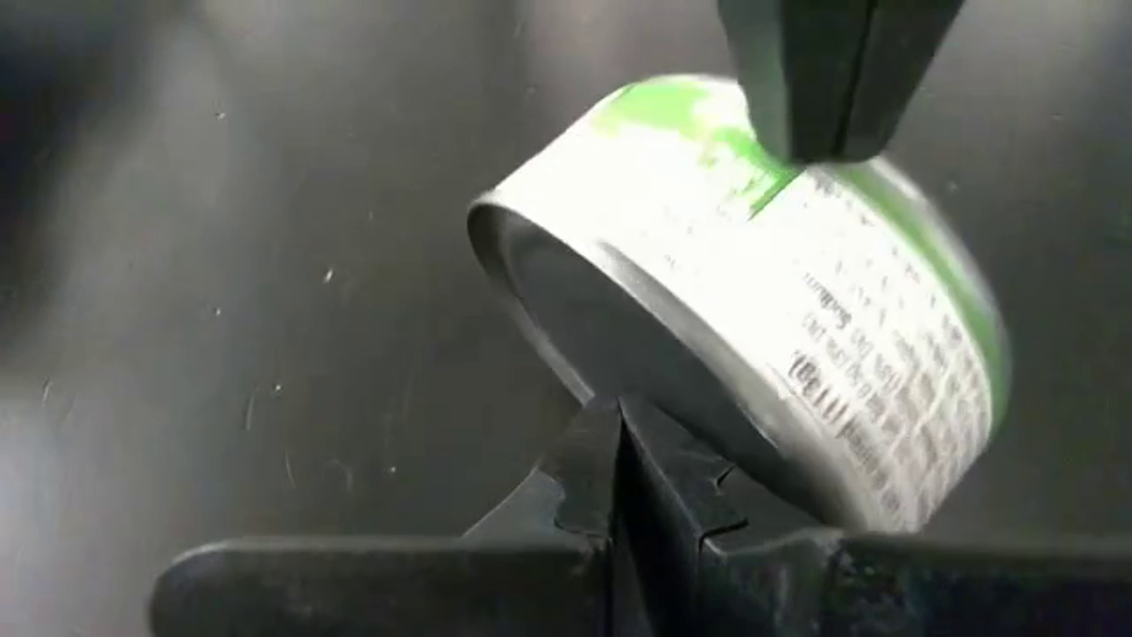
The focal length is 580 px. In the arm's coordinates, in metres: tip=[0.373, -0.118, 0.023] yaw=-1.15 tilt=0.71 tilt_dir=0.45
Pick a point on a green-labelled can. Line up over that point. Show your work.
Green-labelled can: pixel (777, 337)
Going straight down, the gripper lands at: (616, 446)
Offset right in the image ≈ 0.018 m
Offset up in the image ≈ 0.004 m
Image right, in the arm's axes = (cos(yaw), sin(yaw)) = (cos(-1.15), sin(-1.15)) = (0.408, -0.913)
Image up, in the arm's axes = (-sin(yaw), cos(yaw)) = (0.913, 0.408)
Move = offset right × image right + offset up × image up = 0.018 × (0.408, -0.913) + 0.004 × (0.913, 0.408) = (0.011, -0.015) m
Target = tip + move = (0.373, -0.118) + (0.011, -0.015) = (0.384, -0.133) m
Length of the move = √(0.011² + (-0.015)²) = 0.019 m
Lined up to begin with (within 0.02 m)? 0.019 < 0.02, so yes
